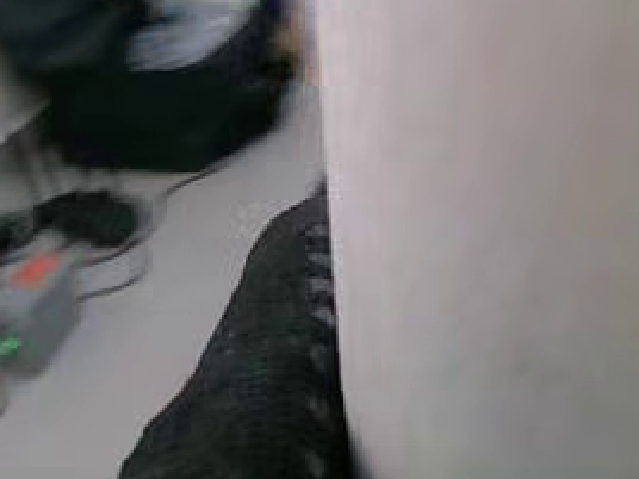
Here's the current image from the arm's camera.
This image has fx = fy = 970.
the point at 270,334 range from camera - 69mm
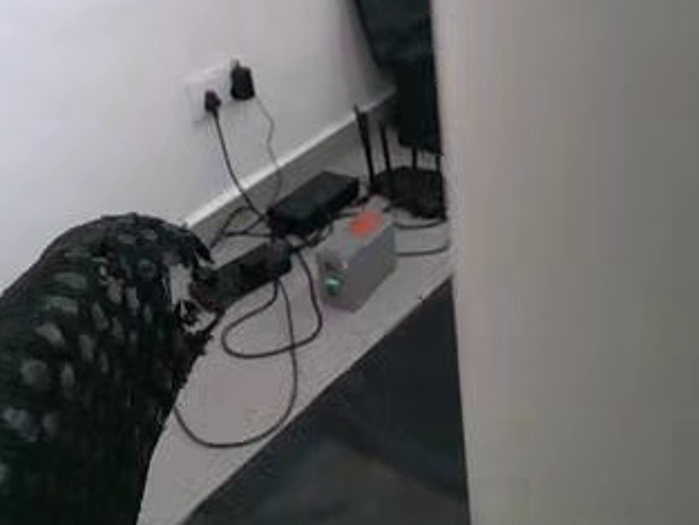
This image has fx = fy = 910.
the point at 197,307 range from camera - 96mm
